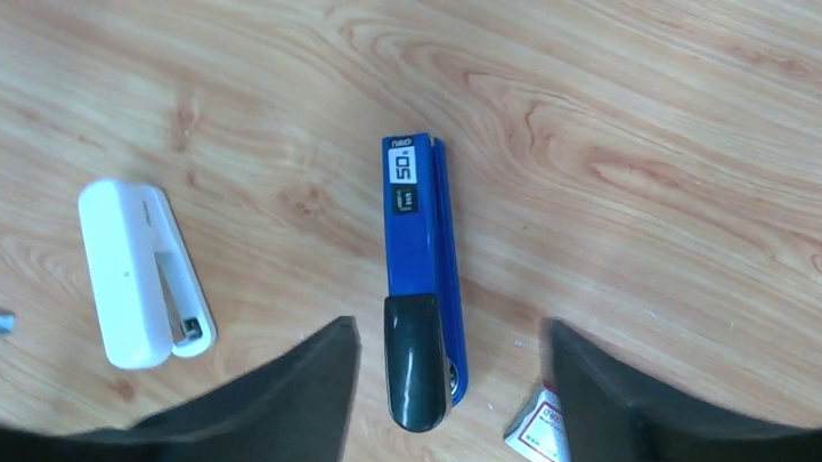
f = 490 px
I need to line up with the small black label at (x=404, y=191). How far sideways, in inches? Left by 0.7 inches.
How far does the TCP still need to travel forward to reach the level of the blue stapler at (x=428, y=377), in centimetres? 2.3 centimetres.
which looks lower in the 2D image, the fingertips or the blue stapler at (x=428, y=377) The blue stapler at (x=428, y=377).
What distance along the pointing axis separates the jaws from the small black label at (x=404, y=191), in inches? 3.9 inches.
